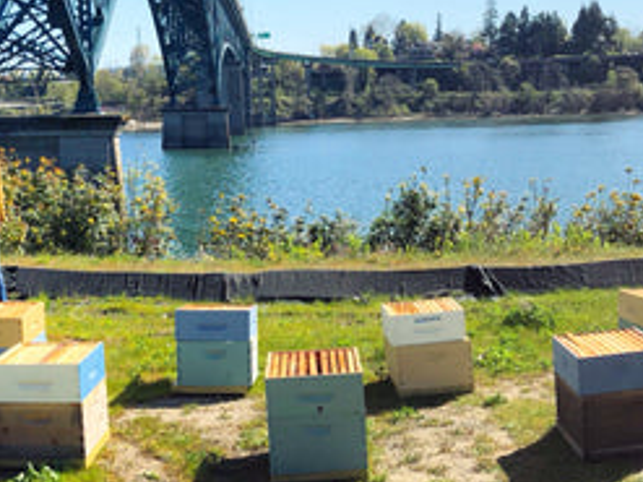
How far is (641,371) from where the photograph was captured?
6541 millimetres

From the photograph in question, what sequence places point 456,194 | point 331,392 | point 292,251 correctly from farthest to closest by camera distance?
1. point 456,194
2. point 292,251
3. point 331,392

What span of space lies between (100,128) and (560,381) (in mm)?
24960

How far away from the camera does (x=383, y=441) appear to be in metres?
7.28

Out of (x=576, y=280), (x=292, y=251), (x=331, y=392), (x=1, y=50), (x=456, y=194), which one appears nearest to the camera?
(x=331, y=392)

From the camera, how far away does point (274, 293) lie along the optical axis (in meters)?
12.3

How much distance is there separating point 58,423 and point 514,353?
4.87 m

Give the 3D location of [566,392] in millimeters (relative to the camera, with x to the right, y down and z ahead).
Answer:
(1731, 1051, 6871)

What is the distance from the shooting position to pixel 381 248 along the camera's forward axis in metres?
16.2

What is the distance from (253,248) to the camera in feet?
53.2

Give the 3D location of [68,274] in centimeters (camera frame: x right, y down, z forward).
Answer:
(-351, 46, 1235)

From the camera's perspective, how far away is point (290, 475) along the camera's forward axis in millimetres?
6493

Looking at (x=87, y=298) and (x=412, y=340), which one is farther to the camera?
(x=87, y=298)

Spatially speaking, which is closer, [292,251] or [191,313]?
[191,313]

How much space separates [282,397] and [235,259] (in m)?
8.78

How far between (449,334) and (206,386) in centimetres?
221

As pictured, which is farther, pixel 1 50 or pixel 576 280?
pixel 1 50

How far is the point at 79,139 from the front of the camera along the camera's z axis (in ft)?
96.4

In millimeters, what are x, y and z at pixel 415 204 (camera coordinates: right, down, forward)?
(1597, -676, 15978)

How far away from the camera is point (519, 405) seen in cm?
788

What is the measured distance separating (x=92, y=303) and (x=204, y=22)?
56.1 meters

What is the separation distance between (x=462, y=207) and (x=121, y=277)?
763cm

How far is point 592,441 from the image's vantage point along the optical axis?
6.55 metres
